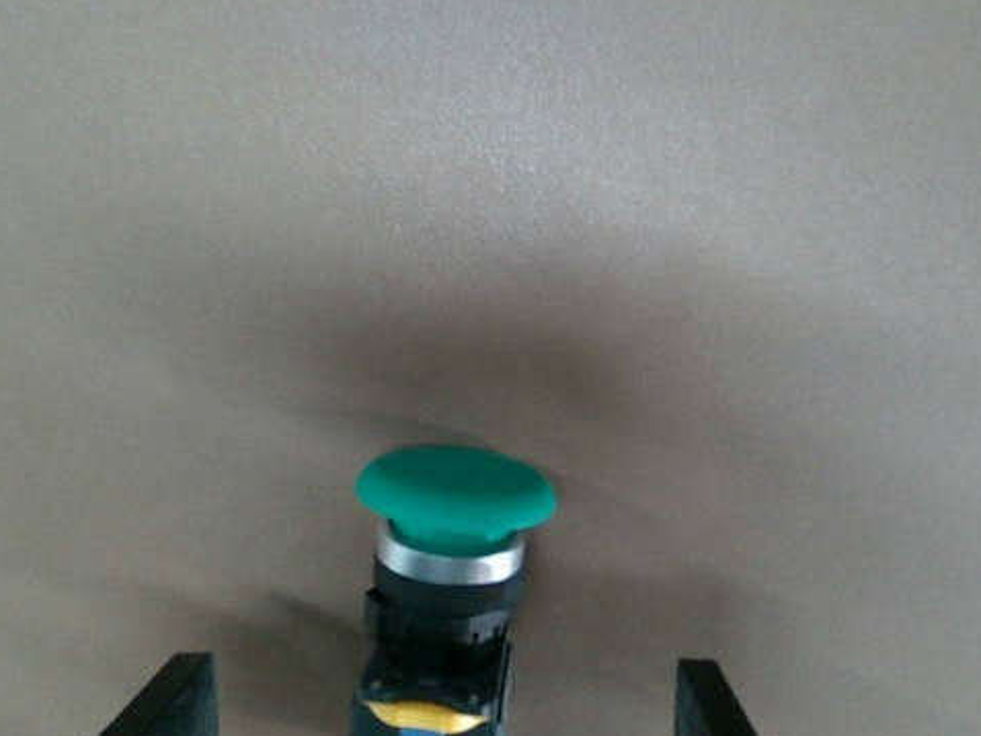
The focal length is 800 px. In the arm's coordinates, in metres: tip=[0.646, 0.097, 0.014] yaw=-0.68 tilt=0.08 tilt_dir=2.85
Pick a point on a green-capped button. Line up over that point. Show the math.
Green-capped button: pixel (454, 491)
Going straight down, the gripper lands at: (453, 679)
Offset right in the image: about 0.002 m
Offset up in the image: about 0.042 m
Image right, in the arm's axes = (cos(yaw), sin(yaw)) = (cos(-0.68), sin(-0.68)) = (0.778, -0.629)
Image up, in the arm's axes = (-sin(yaw), cos(yaw)) = (0.629, 0.778)
Move = offset right * image right + offset up * image up = 0.002 * (0.778, -0.629) + 0.042 * (0.629, 0.778) = (0.028, 0.031) m
Goal = tip + move = (0.646, 0.097) + (0.028, 0.031) = (0.674, 0.128) m
Distance to move = sqrt(0.028^2 + 0.031^2) = 0.042 m
Lined up already (within 0.02 m)? 0.042 >= 0.02, so no
